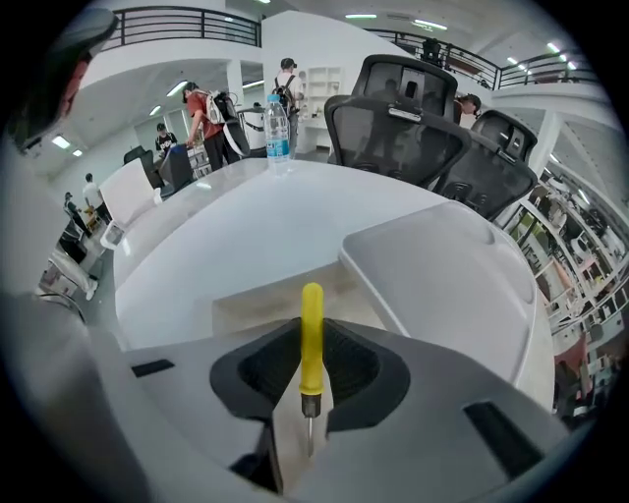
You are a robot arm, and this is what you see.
### Who's closer to the camera, the spot at pixel column 409, row 128 or the spot at pixel column 307, row 367?
the spot at pixel column 307, row 367

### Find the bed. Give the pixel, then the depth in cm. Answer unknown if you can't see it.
unknown

### Can you estimate how far the yellow-handled screwdriver near column 311, row 334 is from the spot at pixel column 404, row 211? [cm] Round it. Answer unknown if you can't see it.
33 cm

